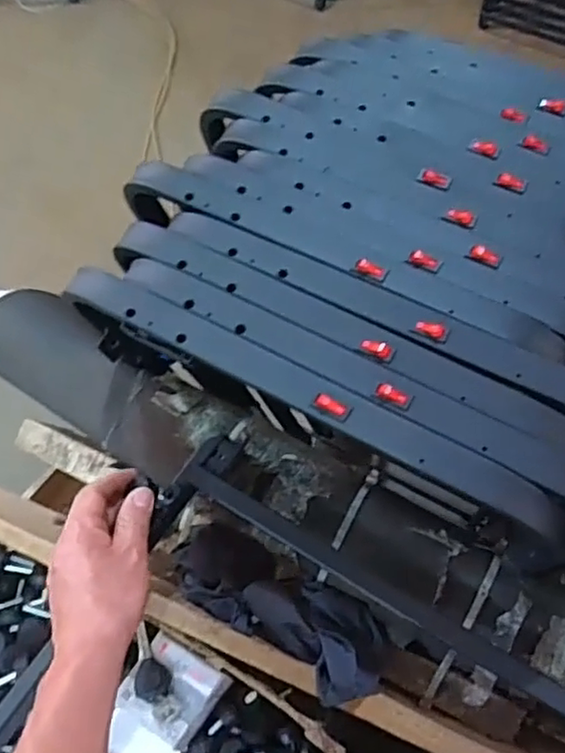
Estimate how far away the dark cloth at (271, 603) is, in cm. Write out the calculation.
Endpoints: (187, 538), (379, 688)
Actual size ≈ 23.2 cm
Size in the image = √((379 − 187)² + (688 − 538)²) = 244 px
Focal length ≈ 630 px
Distance from the camera = focal length × actual size ÷ size in the image = 630 × 23.2 ÷ 244 = 59.9 cm
